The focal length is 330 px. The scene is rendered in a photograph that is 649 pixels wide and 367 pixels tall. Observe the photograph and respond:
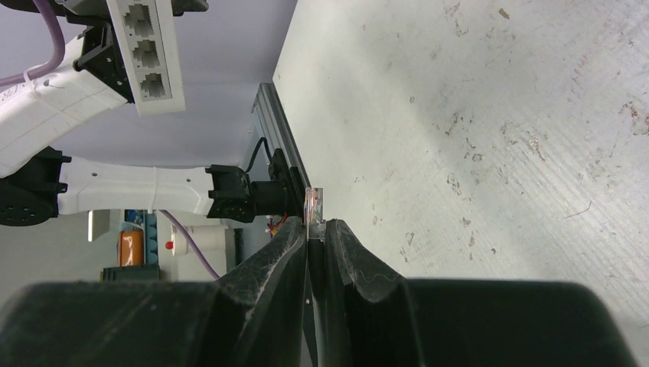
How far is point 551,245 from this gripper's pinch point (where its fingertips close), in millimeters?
179

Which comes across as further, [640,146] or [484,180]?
[484,180]

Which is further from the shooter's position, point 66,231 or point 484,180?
point 66,231

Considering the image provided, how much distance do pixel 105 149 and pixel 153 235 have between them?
2065mm

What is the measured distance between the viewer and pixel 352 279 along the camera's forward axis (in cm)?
7.8

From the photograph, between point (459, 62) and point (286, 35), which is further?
point (286, 35)

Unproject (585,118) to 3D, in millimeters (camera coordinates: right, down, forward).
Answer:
(167, -41, 208)

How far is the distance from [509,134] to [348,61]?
0.256 m

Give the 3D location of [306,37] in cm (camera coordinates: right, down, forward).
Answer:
(-2.6, -24.7, 56.1)

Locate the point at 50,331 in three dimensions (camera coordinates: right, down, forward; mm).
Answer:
(-24, 13, 29)

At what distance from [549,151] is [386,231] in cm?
19.0

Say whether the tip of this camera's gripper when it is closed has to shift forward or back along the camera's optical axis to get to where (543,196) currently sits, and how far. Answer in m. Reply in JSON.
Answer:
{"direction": "forward", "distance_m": 0.081}

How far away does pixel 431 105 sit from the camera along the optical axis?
320 millimetres

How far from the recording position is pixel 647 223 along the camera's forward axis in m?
0.183

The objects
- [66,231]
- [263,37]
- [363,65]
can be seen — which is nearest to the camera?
[363,65]

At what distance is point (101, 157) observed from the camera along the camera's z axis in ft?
2.588

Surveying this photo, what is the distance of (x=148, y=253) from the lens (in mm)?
2490

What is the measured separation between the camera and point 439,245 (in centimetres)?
31.2

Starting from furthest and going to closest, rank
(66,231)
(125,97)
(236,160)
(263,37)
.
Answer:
(66,231)
(236,160)
(263,37)
(125,97)

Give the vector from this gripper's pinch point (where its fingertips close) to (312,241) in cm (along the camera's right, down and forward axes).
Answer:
(-0.1, 0.4, -2.2)

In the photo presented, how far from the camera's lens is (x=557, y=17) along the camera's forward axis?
8.71 inches

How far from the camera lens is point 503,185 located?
0.256 metres

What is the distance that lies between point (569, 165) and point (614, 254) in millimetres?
59

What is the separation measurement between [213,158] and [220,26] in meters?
0.374

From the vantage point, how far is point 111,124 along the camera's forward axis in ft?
2.370

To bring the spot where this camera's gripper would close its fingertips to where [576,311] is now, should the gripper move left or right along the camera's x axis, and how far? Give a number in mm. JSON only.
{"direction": "right", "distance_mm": 27}

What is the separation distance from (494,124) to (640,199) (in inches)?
4.11
